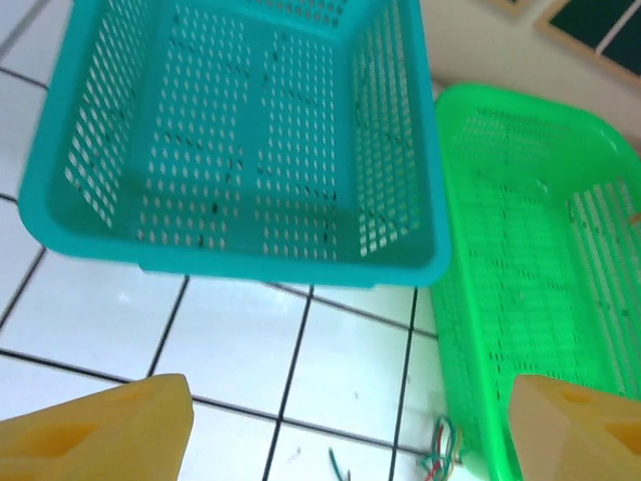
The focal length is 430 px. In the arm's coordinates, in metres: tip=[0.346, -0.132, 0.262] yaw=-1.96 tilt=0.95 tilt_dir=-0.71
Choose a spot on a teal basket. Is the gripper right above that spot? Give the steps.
Teal basket: pixel (249, 263)
Going straight down, the gripper lands at: (207, 418)
Error right in the image ≈ 0.000 m
Error up in the image ≈ 0.081 m
Image right, in the arm's axes = (cos(yaw), sin(yaw)) = (cos(-1.96), sin(-1.96)) = (-0.379, -0.925)
Image up, in the arm's axes = (-sin(yaw), cos(yaw)) = (0.925, -0.379)
Move = error right × image right + error up × image up = 0.000 × (-0.379, -0.925) + 0.081 × (0.925, -0.379) = (0.075, -0.031) m
Goal = tip + move = (0.346, -0.132) + (0.075, -0.031) = (0.421, -0.163) m
Distance to move = √(0.075² + (-0.031)²) = 0.081 m
Lined up (within 0.02 m)? 0.081 ≥ 0.02, so no
